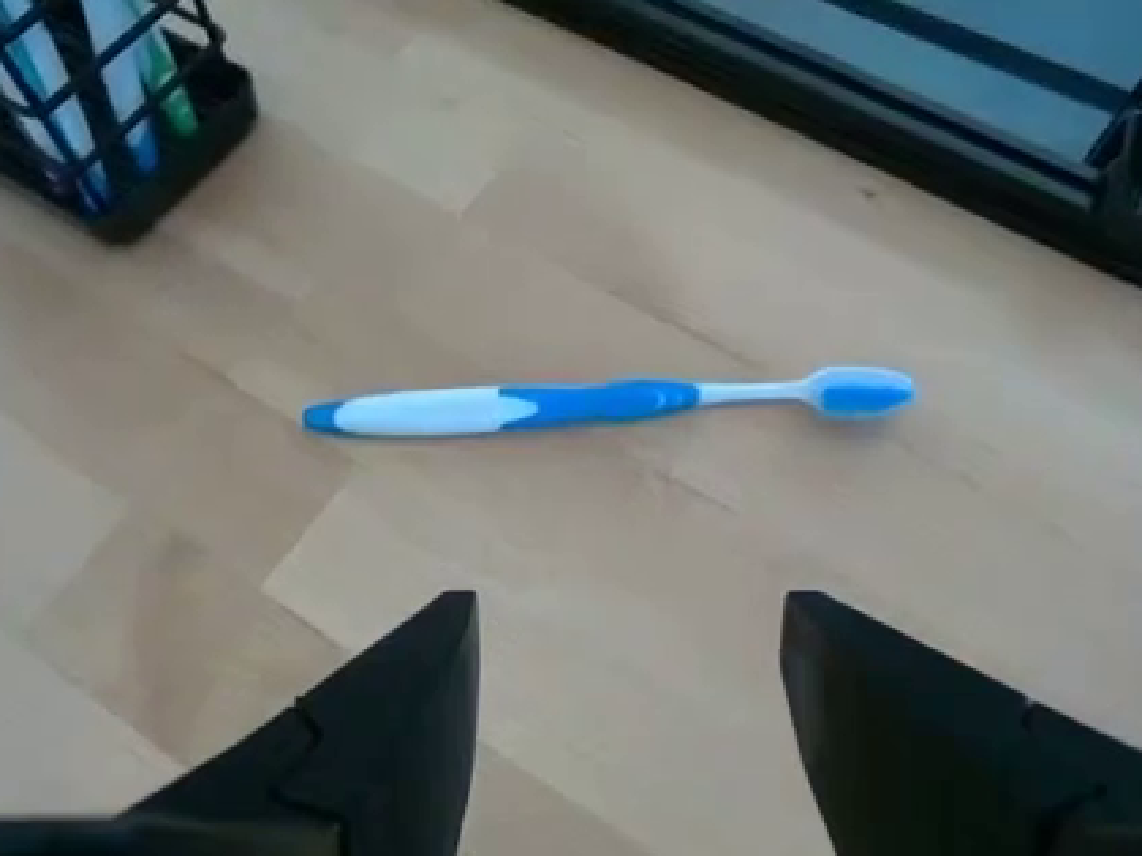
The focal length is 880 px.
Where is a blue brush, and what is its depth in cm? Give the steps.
Position in the image: (604, 406)
Edge pixels: (302, 418), (913, 389)
Apparent size = √((913 − 302)² + (418 − 389)²) = 612 px
Actual size ≈ 18.1 cm
Distance from the camera = focal length × actual size / apparent size = 880 × 18.1 / 612 = 26.0 cm
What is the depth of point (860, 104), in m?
0.306
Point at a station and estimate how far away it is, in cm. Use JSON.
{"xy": [72, 107], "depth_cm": 26.2}
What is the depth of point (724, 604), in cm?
24.5
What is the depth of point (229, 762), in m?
0.064
